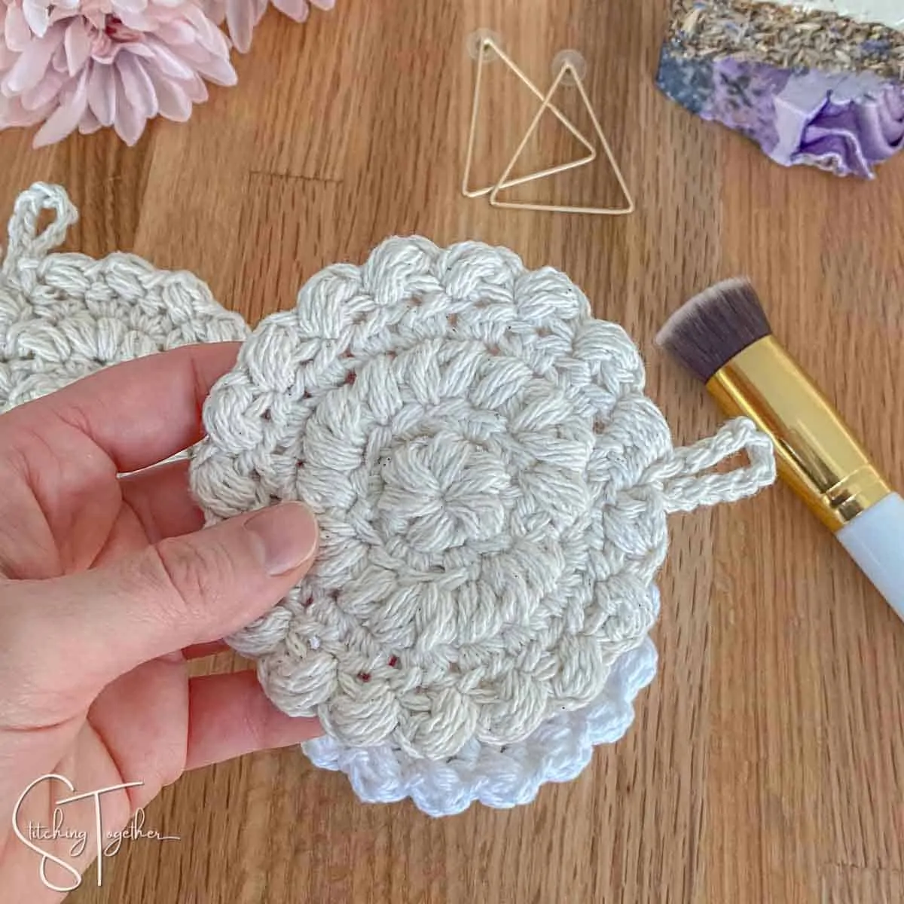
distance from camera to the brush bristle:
0.334 m
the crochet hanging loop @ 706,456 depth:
0.276 m
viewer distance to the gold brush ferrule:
0.322 m
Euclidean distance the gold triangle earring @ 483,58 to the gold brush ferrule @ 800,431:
0.131 m
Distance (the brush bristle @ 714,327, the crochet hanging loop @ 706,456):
0.066 m
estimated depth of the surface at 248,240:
0.355 m
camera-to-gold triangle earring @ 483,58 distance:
0.376 m
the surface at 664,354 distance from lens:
0.346 m
